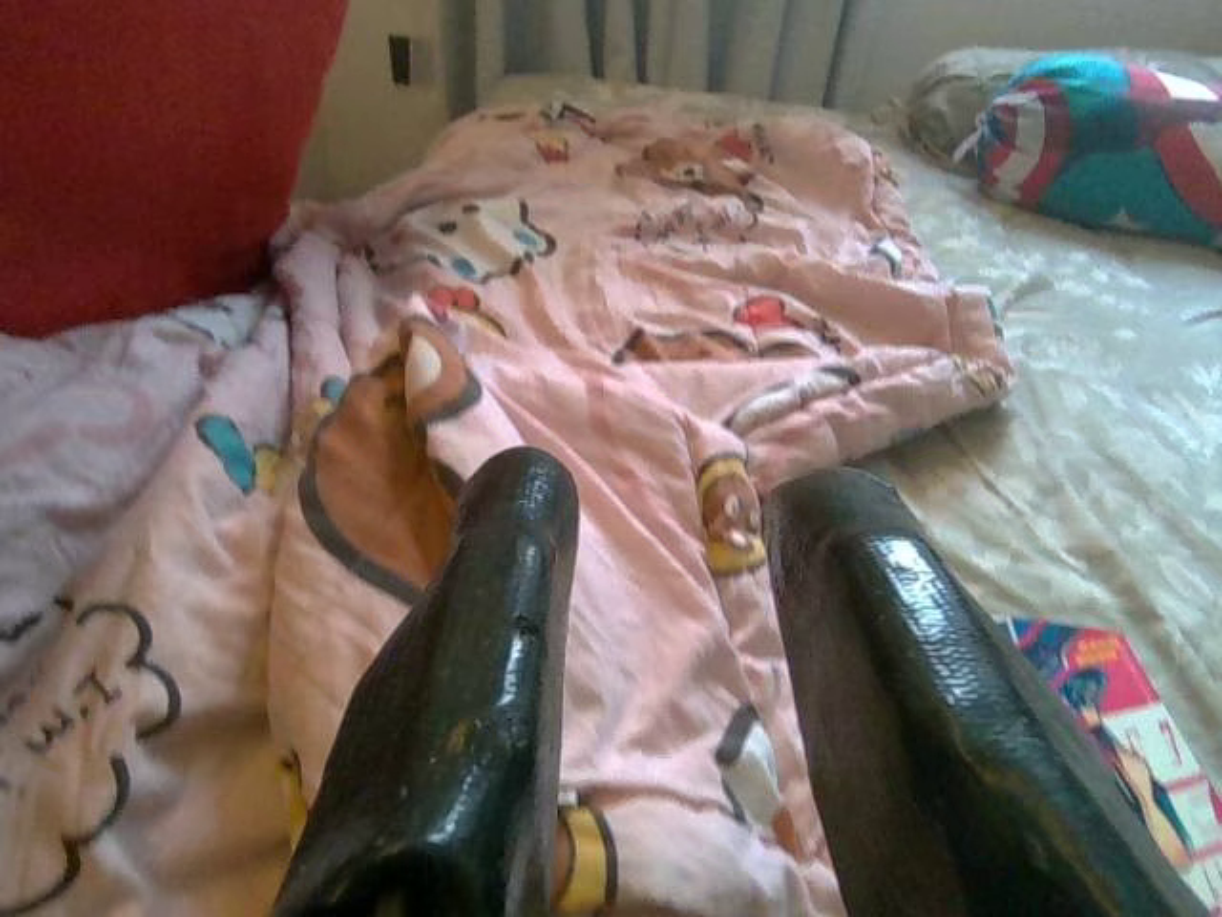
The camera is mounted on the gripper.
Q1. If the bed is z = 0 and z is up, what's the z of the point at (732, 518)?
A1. roughly 0.06 m

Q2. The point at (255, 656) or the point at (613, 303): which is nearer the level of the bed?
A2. the point at (613, 303)

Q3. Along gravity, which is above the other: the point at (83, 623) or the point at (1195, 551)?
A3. the point at (83, 623)

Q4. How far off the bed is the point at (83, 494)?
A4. roughly 0.09 m

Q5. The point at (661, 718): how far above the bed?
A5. roughly 0.05 m

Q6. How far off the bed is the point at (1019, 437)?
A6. roughly 0.00 m

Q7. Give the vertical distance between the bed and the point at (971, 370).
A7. roughly 0.05 m

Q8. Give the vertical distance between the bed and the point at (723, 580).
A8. roughly 0.04 m

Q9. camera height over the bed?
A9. roughly 0.35 m

